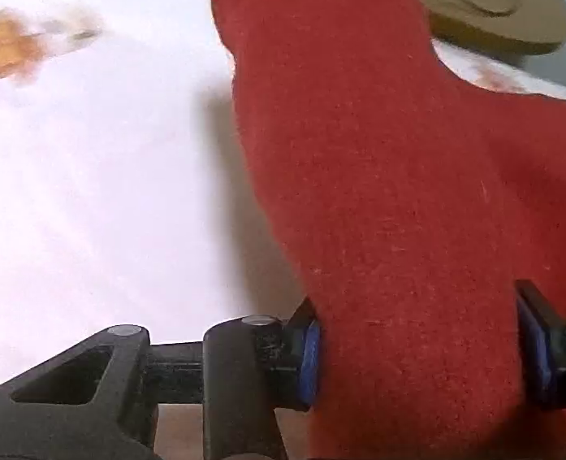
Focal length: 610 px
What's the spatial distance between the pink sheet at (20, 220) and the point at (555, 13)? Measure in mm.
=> 1104
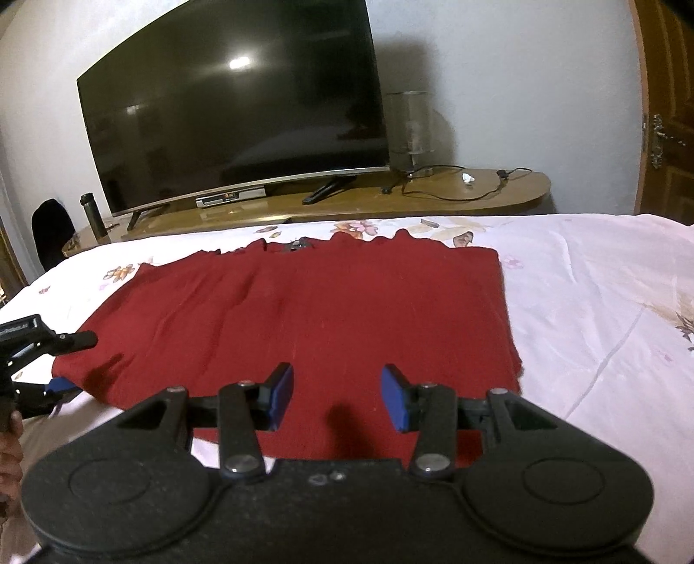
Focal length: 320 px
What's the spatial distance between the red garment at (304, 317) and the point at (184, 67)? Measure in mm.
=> 1007
